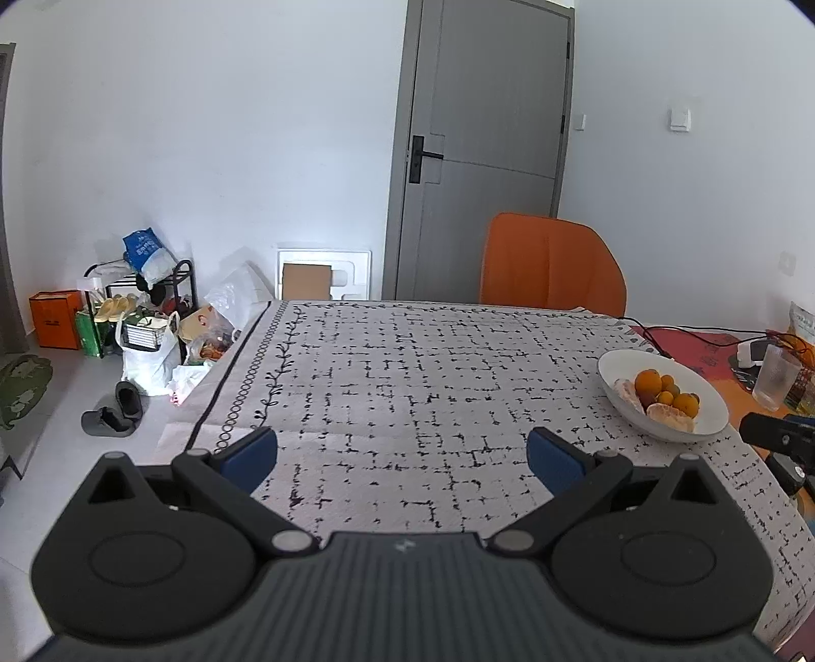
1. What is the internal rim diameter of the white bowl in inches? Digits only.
7.4
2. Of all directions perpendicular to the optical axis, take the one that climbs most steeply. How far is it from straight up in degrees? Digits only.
25
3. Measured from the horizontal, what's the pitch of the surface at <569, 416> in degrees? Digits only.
0
